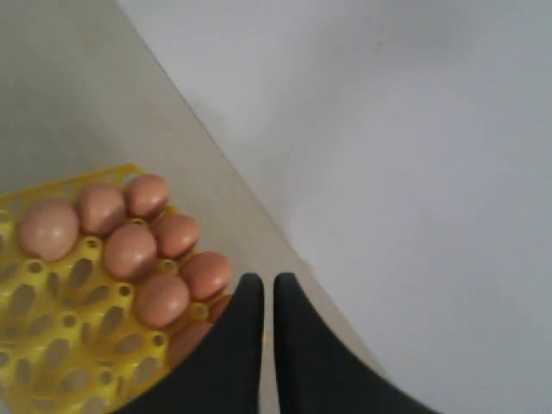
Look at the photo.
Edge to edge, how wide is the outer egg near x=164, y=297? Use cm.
roughly 4.0 cm
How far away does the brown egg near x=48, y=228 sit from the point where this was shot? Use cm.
It's about 33.4 cm away.
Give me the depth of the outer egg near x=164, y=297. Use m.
The outer egg near x=164, y=297 sits about 0.347 m away.
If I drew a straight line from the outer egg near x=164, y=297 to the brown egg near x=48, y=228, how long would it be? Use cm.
Roughly 10.4 cm in a straight line.
